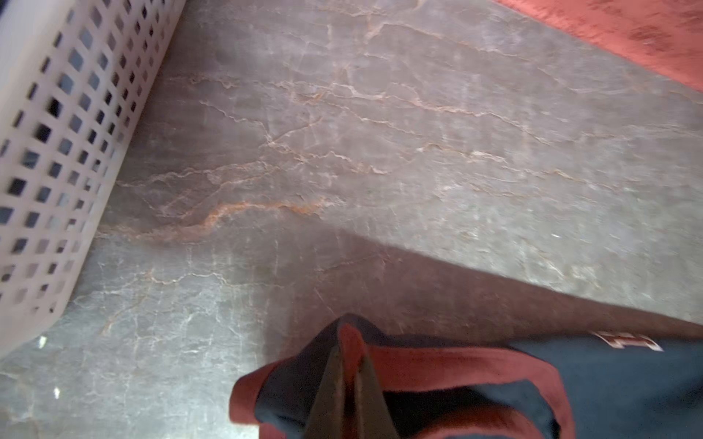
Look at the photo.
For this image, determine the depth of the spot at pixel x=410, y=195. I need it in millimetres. 203 mm.
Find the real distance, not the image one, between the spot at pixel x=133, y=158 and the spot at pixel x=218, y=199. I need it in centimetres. 6.2 cm.
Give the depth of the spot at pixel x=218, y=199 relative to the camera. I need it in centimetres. 17.6 cm.
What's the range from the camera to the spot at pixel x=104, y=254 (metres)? 0.158 m.
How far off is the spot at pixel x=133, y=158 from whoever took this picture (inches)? 6.7 in.
